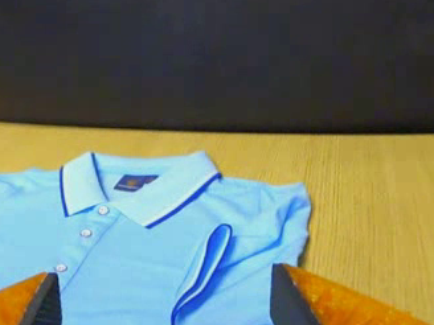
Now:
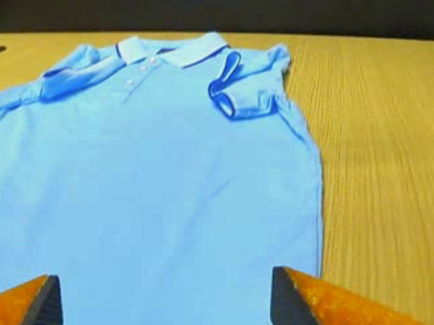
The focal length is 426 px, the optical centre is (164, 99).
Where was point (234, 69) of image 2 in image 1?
[229, 253]
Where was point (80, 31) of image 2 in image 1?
[37, 124]
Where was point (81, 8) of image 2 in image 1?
[31, 95]
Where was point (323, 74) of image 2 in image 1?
[369, 243]
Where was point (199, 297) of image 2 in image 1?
out of view
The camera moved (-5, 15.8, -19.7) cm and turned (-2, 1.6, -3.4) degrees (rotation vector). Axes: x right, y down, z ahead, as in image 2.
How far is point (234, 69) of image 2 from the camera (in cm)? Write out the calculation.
Match in image 1: (229, 253)
Lens distortion: too large to triangulate
Depth: about 48.9 cm
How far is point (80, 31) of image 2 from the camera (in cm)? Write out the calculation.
Match in image 1: (37, 124)
Lens distortion: too large to triangulate
Depth: about 81.4 cm
